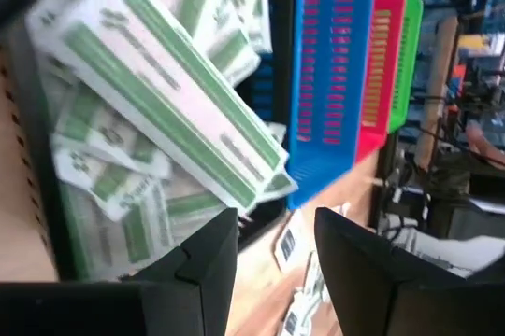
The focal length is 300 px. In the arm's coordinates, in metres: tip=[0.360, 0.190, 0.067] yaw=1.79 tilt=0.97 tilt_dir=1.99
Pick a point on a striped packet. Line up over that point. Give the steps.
Striped packet: pixel (179, 102)
Going straight down, the gripper lands at: (147, 193)
Error right in the image ≈ -0.024 m (measured parallel to the ground, though from here the point appears right of the landing spot)
Error up in the image ≈ 0.042 m
Image right, in the arm's axes = (cos(yaw), sin(yaw)) = (cos(1.79), sin(1.79)) = (-0.217, 0.976)
Image up, in the arm's axes = (-sin(yaw), cos(yaw)) = (-0.976, -0.217)
Move = error right · image right + error up · image up = -0.024 · (-0.217, 0.976) + 0.042 · (-0.976, -0.217) = (-0.036, -0.033) m
New position = tip + move = (0.360, 0.190) + (-0.036, -0.033) = (0.324, 0.157) m
Length of the move = √((-0.036)² + (-0.033)²) = 0.049 m
Lined up before the move (within 0.02 m)? 0.049 ≥ 0.02, so no
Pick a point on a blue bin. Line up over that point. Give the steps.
Blue bin: pixel (333, 21)
Going straight down, the gripper lands at: (147, 193)
Error right in the image ≈ 0.143 m
Error up in the image ≈ 0.107 m
Image right, in the arm's axes = (cos(yaw), sin(yaw)) = (cos(1.79), sin(1.79)) = (-0.217, 0.976)
Image up, in the arm's axes = (-sin(yaw), cos(yaw)) = (-0.976, -0.217)
Move = error right · image right + error up · image up = 0.143 · (-0.217, 0.976) + 0.107 · (-0.976, -0.217) = (-0.135, 0.116) m
New position = tip + move = (0.360, 0.190) + (-0.135, 0.116) = (0.225, 0.306) m
Length of the move = √((-0.135)² + 0.116²) = 0.178 m
Lined up before the move (within 0.02 m)? 0.178 ≥ 0.02, so no
